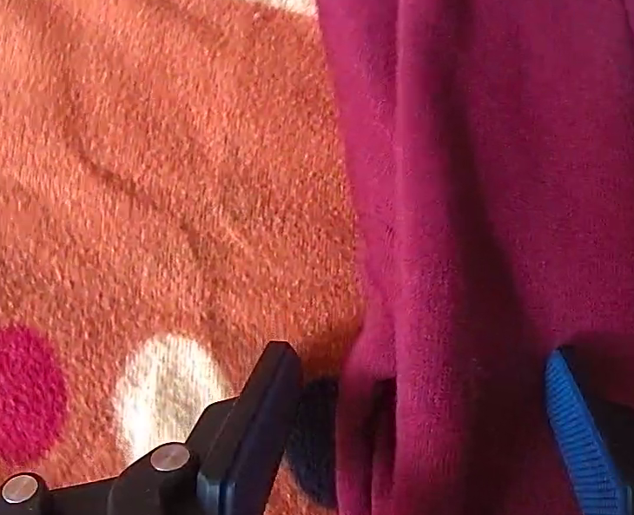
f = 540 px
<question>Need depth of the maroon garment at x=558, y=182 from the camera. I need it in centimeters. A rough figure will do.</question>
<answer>Approximately 12 cm</answer>
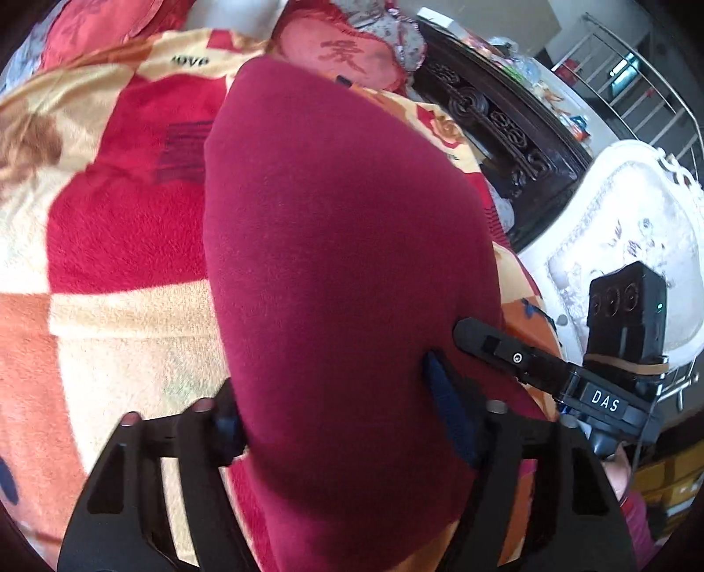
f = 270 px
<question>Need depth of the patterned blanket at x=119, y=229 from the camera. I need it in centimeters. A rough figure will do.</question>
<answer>Approximately 9 cm</answer>
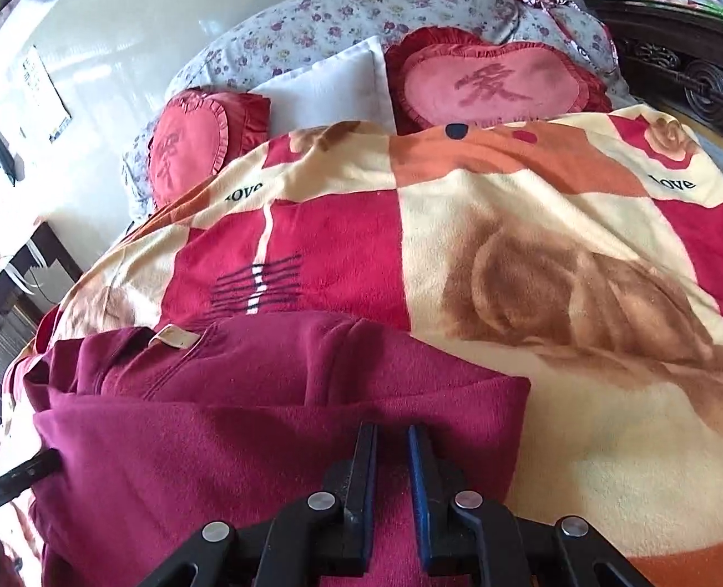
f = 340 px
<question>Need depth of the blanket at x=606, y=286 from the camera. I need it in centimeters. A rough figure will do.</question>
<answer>Approximately 18 cm</answer>
